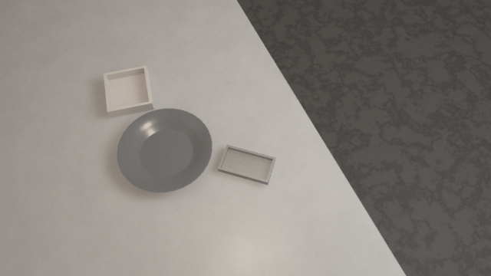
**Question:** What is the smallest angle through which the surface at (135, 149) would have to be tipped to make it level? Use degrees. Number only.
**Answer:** 23

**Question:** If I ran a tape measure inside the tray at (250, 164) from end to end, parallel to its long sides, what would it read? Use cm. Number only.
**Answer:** 10

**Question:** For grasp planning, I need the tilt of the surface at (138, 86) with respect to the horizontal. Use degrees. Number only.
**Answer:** 0

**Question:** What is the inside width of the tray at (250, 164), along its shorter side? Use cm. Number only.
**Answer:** 5

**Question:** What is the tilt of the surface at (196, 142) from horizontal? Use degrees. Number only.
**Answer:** 24

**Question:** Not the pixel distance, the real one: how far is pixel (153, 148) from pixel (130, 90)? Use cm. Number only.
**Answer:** 16

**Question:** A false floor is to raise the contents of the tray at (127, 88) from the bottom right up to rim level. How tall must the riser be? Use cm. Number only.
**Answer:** 2

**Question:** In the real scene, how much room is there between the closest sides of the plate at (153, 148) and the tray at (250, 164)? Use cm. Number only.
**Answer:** 2

